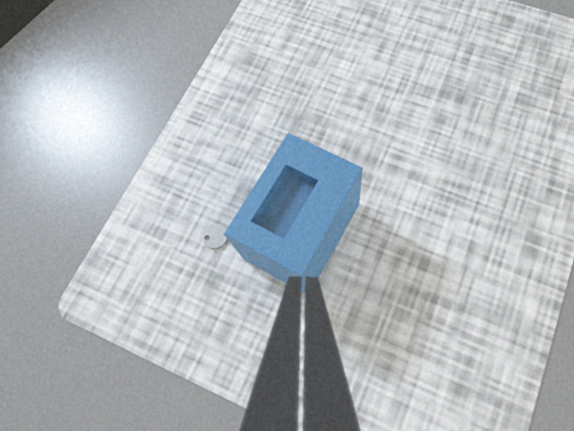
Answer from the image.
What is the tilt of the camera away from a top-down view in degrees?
20°

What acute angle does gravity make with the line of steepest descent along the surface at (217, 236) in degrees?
90°

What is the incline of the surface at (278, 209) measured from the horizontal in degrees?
0°

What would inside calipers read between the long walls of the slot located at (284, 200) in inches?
1 inch

